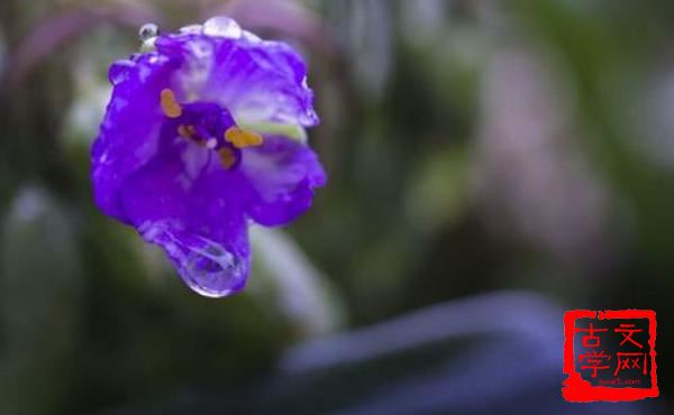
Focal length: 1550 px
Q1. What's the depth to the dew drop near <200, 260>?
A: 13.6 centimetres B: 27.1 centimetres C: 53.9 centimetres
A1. A

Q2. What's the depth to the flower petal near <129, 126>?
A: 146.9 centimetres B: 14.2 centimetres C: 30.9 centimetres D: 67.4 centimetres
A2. B

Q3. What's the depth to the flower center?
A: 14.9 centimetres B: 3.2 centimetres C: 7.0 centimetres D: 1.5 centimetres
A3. A

